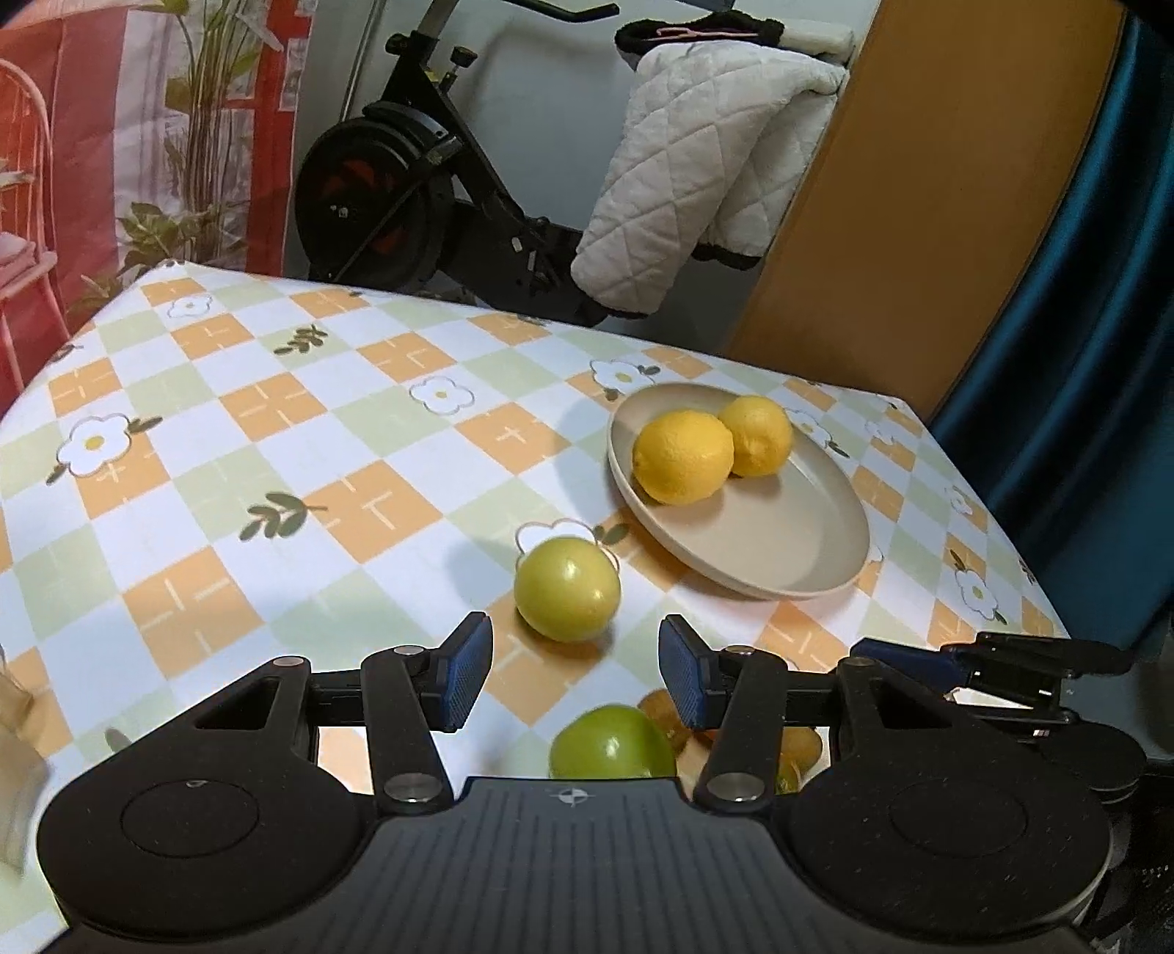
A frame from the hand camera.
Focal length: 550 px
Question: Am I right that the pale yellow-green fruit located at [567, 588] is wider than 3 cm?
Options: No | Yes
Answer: Yes

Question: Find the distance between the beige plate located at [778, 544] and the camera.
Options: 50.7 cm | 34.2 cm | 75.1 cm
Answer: 34.2 cm

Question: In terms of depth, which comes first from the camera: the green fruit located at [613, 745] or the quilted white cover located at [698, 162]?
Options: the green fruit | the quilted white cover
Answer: the green fruit

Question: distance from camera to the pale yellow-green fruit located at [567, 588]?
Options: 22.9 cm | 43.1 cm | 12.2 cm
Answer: 22.9 cm

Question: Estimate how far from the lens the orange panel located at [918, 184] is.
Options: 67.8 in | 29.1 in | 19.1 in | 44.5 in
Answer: 19.1 in

